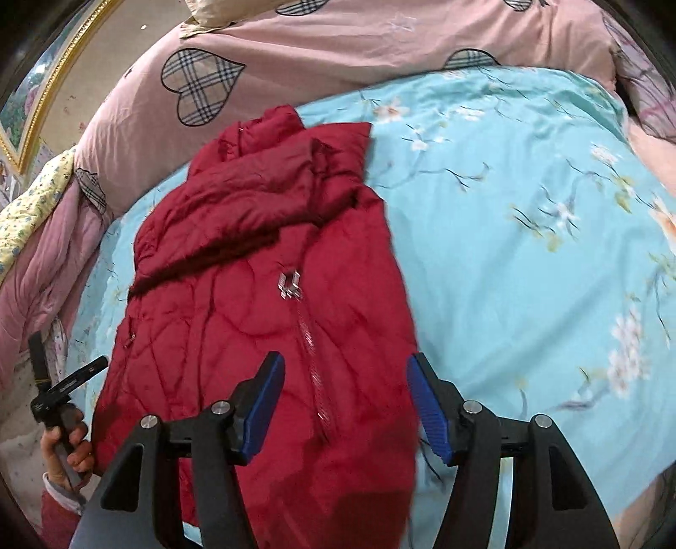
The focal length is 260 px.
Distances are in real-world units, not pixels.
The spot at pixel column 290, row 375 and the spot at pixel column 407, row 216 are 17.2 centimeters apart.
The spot at pixel column 168, row 229 and the spot at pixel column 186, row 137 are 29.5 centimeters apart.
The spot at pixel column 448, row 283 and the spot at pixel column 379, row 300 are 6.2 centimeters apart.
Measured from the camera, the spot at pixel column 186, row 137 is 41.2 centimeters away.
From where the picture was taken, the spot at pixel column 548, row 232 is about 16.5 centimeters away.
